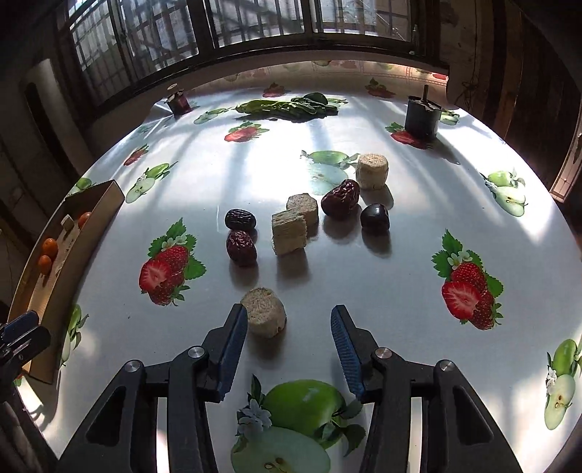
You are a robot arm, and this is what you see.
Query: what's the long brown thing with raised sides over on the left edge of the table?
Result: an open box or tray
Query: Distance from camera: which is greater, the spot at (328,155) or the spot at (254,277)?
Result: spot at (328,155)
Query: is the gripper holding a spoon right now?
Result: no, there's no spoon in the gripper.
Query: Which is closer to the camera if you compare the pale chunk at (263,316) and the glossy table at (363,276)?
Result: pale chunk
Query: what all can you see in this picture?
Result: there's a fruit-print table with pale chunks, dark wrinkled date-like fruits, some green leaves, a box with orange things in it, and black gripper fingers.
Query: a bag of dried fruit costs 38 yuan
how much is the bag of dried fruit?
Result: it costs 38 yuan.
